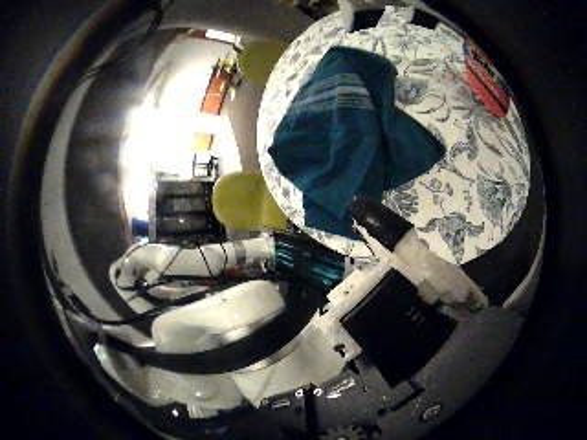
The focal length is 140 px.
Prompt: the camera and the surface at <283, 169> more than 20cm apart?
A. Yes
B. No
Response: A

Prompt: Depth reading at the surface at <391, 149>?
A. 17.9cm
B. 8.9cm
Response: A

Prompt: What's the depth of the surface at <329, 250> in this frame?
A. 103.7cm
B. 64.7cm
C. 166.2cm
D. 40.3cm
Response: D

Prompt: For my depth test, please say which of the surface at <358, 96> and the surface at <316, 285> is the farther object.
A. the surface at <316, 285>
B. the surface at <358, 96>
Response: A

